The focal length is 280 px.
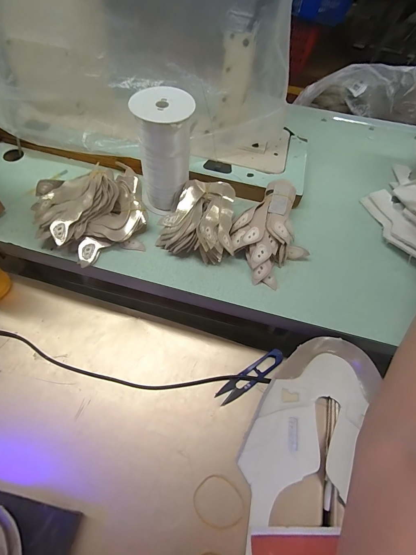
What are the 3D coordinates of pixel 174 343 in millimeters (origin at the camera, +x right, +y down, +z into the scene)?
(-46, 90, 386)

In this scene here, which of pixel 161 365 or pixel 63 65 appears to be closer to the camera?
pixel 161 365

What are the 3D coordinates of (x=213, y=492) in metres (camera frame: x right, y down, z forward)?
(0.006, 0.232, 0.305)

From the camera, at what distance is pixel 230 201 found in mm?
425

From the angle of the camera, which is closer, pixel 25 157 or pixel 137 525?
pixel 137 525

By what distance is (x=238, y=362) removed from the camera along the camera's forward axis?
14.75 inches

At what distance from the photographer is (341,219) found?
0.475 m

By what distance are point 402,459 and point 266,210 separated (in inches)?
12.39

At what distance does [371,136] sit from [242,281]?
463 mm

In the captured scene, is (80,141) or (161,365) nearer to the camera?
(161,365)

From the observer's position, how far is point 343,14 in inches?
72.47

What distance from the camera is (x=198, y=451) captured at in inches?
12.69

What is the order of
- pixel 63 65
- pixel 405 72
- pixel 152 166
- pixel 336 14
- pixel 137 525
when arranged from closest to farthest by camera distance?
pixel 137 525 < pixel 152 166 < pixel 63 65 < pixel 405 72 < pixel 336 14

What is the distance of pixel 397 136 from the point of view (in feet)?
1.956

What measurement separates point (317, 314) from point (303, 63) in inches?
93.34

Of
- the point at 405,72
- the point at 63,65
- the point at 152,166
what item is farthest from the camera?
the point at 405,72

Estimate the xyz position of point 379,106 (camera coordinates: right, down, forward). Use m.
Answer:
(0.468, -0.465, 0.792)

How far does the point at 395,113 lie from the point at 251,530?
97.8 centimetres

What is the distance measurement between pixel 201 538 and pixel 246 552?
46 millimetres

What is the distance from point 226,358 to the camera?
14.85 inches

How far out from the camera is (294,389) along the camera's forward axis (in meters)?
0.358

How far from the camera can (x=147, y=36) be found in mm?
391

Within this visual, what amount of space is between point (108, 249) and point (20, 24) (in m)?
0.362
